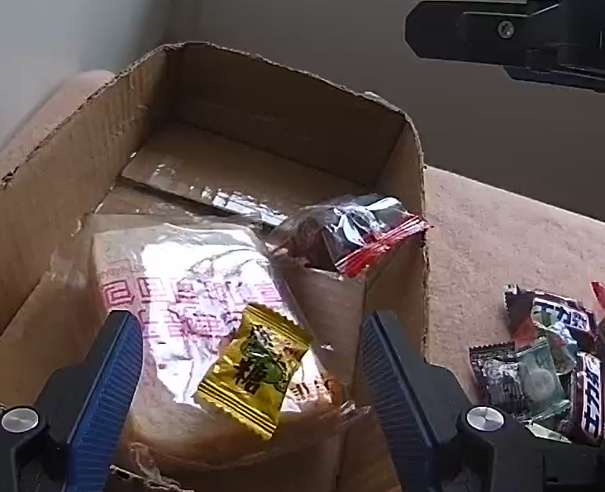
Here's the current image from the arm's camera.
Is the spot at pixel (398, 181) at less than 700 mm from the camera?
yes
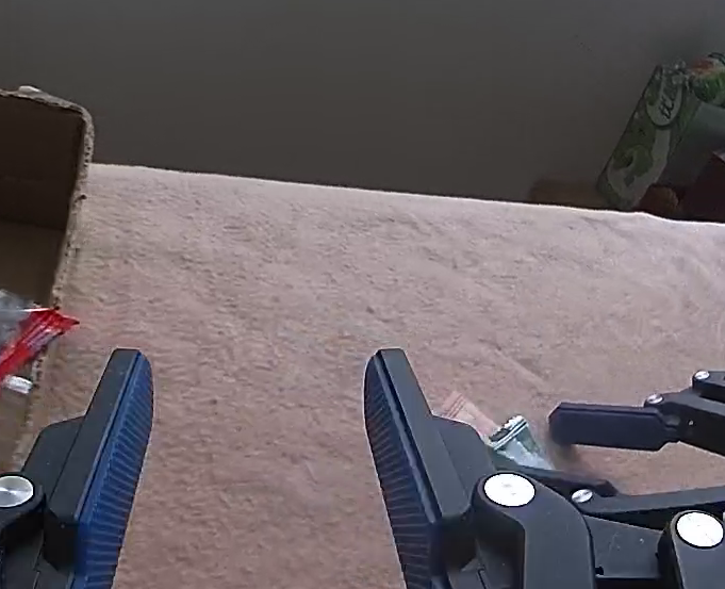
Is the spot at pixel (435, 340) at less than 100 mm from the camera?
no
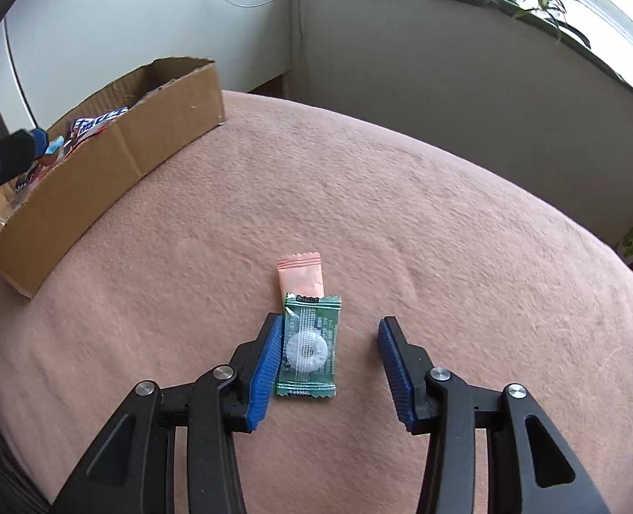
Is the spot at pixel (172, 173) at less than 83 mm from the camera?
no
